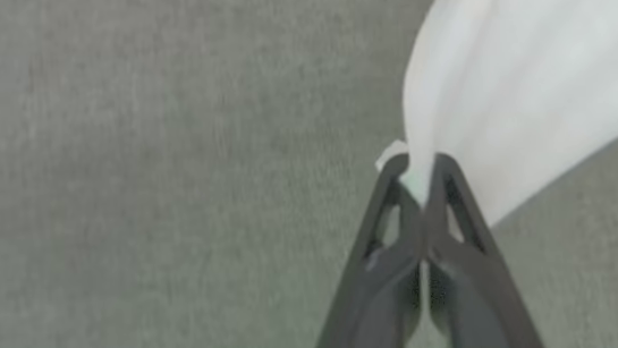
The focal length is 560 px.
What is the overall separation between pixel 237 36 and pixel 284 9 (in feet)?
0.06

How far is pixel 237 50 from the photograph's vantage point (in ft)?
0.67

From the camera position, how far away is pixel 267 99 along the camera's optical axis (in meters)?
0.20

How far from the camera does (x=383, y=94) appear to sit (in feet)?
0.62

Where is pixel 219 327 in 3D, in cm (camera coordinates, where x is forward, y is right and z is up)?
(19.5, -2.7, -4.8)

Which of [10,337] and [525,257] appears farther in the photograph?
[10,337]

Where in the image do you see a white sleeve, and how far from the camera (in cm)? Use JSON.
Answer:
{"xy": [587, 32], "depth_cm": 13.8}

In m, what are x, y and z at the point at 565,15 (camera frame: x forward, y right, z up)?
(0.139, 0.069, 0.042)

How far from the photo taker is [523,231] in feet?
0.58

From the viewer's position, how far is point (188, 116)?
20.5 centimetres

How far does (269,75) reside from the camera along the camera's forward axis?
200mm

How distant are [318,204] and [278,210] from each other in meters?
0.01

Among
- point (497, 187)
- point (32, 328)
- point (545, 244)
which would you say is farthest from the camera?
point (32, 328)

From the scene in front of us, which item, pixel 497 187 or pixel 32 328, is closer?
pixel 497 187

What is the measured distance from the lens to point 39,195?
0.700 ft

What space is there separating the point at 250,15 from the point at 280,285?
0.307ft

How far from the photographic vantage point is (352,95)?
0.19 m

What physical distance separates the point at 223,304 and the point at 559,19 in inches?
5.35
